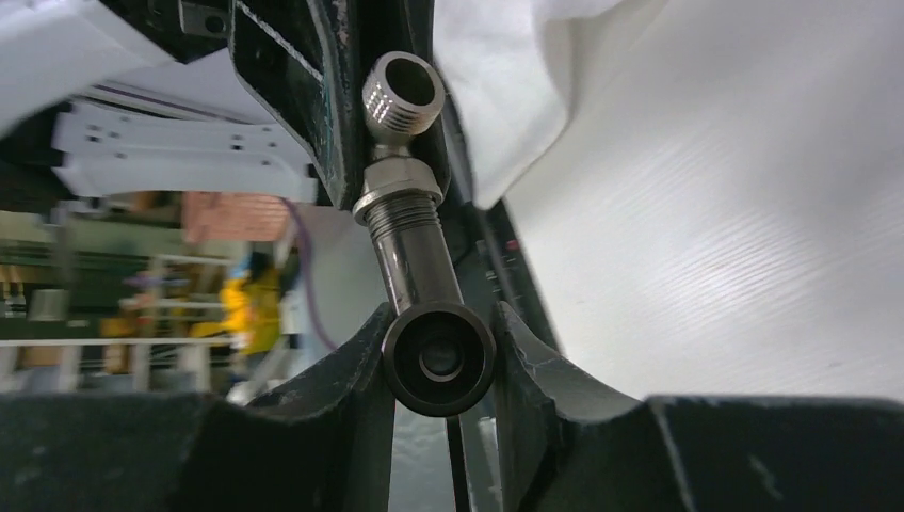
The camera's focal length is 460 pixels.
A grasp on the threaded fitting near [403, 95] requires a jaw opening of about 0.021 m.
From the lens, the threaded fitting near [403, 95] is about 0.116 m away.
